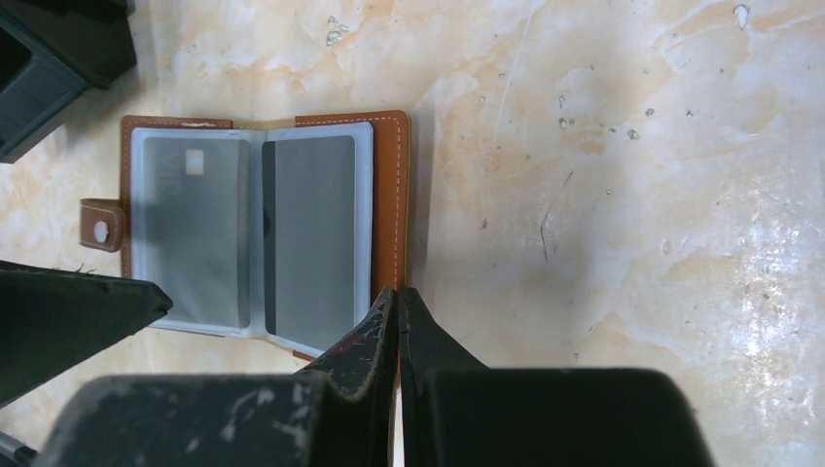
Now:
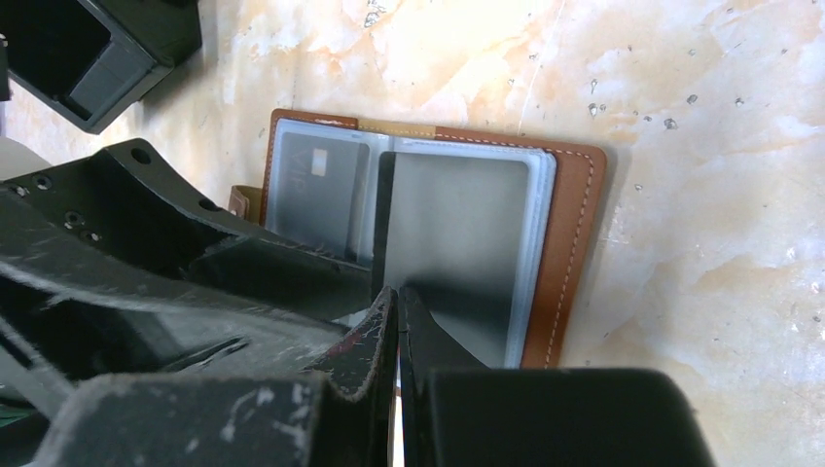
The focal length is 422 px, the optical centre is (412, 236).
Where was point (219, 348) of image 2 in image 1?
hidden
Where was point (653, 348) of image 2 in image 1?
[633, 336]
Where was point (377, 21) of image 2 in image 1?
[340, 40]
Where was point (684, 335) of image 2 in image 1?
[659, 321]
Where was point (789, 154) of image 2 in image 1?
[733, 158]
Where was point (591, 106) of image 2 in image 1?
[561, 120]
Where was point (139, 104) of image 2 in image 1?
[62, 128]
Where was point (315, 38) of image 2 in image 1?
[272, 56]
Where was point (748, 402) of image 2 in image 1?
[717, 373]
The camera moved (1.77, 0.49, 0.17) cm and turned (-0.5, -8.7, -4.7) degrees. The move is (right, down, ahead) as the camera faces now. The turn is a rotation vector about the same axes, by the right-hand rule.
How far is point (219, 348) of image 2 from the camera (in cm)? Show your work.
Match in image 1: hidden, so can't triangulate
Depth ≈ 13.3 cm
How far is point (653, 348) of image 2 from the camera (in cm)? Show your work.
Match in image 1: (633, 336)
Lens distortion: small
Corrected for the turn = (633, 336) rotated by (0.5, 8.7, 4.7) degrees = (712, 364)
Parallax in x = 712 - 653 = 59 px
Pixels from centre = 712 - 412 = 300 px
Depth = (focal length × move right - pixels from centre × move ahead) / parallax = (422 × 1.77 - 300 × 0.17) / 59 = (746.94 - 51) / 59 = 695.94 / 59 = 11.8 cm
